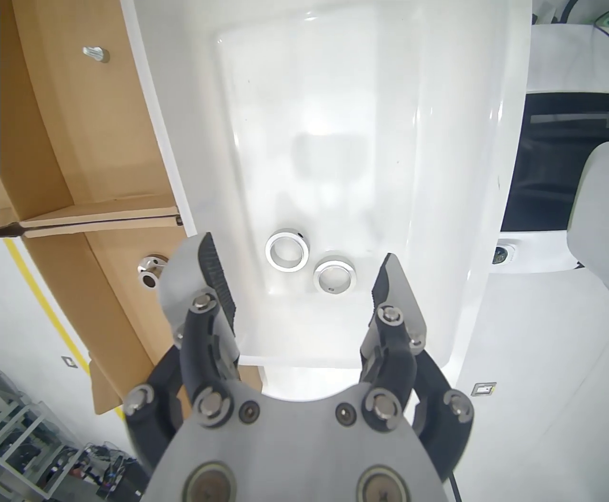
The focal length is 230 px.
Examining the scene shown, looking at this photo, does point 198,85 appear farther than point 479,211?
No

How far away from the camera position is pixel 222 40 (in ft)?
0.61

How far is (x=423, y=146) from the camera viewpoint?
0.20 m

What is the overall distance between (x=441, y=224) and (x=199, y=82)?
10.12 inches

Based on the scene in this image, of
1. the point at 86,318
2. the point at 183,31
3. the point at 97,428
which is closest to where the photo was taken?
the point at 183,31

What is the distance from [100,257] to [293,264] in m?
0.28

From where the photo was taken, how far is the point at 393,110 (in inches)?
7.60

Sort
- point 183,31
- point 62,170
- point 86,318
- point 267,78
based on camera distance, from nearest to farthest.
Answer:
point 183,31, point 267,78, point 62,170, point 86,318

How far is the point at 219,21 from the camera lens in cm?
17.8

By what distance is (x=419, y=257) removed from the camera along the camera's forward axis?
9.65 inches

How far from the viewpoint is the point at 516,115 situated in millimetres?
176

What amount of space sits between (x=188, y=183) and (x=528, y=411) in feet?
6.55

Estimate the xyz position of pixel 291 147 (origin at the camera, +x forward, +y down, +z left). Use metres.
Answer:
(0.218, -0.103, 0.005)

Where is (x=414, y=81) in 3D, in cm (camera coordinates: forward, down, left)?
(18.1, -14.4, -9.8)

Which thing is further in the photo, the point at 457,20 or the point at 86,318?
the point at 86,318

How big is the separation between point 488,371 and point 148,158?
1.56m

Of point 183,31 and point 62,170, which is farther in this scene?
point 62,170

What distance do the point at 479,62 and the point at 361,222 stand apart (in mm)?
162

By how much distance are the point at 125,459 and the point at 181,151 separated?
3764 mm

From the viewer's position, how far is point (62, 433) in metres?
2.42

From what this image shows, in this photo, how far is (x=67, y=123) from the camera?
0.783 ft

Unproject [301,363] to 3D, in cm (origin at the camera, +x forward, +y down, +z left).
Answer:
(21.1, 10.2, -0.4)

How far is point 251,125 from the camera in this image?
0.21 meters
